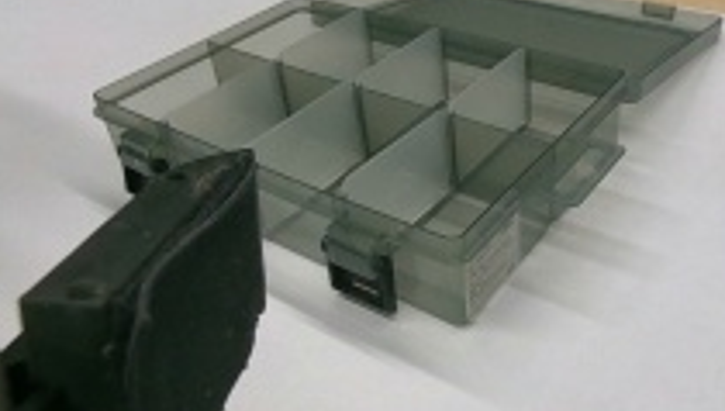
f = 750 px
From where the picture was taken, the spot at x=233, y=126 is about 13.5 in away.
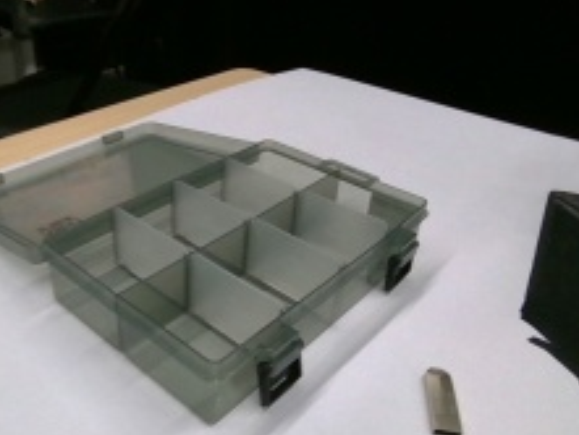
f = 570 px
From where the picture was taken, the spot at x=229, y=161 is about 15.4 in away.
